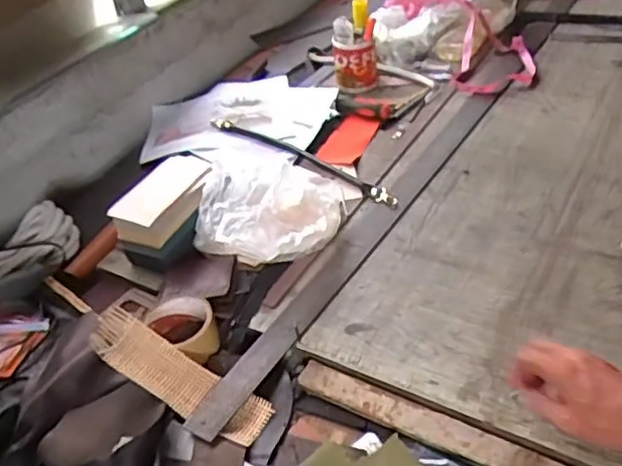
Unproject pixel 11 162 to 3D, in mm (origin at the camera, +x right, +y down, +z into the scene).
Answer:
(-509, -119, 1052)

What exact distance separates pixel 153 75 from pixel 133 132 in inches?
4.93

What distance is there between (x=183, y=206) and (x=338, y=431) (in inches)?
14.62

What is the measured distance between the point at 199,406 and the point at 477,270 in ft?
1.295

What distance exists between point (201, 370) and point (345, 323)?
186mm

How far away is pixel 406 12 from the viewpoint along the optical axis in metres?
1.394

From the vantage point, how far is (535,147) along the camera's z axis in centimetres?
99.9

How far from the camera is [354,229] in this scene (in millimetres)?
908

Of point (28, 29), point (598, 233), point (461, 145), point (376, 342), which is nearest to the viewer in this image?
point (376, 342)

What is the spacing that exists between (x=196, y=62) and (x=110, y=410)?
85.9 cm

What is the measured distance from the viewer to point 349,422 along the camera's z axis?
687 mm

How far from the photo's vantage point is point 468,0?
1.302 meters

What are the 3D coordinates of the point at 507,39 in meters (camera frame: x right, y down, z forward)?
(0.420, -0.412, 1.311)

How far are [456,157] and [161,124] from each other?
596mm

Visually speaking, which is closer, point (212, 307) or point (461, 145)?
point (212, 307)

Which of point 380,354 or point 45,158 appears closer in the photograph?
point 380,354

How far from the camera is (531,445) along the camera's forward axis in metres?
0.618

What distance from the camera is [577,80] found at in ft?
3.720

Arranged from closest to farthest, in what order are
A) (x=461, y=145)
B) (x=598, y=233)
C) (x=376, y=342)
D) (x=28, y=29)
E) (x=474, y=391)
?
(x=474, y=391) → (x=376, y=342) → (x=598, y=233) → (x=461, y=145) → (x=28, y=29)

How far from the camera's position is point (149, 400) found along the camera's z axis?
2.299ft

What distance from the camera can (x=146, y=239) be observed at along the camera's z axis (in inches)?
33.89

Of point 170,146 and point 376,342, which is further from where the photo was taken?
point 170,146

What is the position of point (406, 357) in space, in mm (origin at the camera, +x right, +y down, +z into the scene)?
(112, 146, 719)
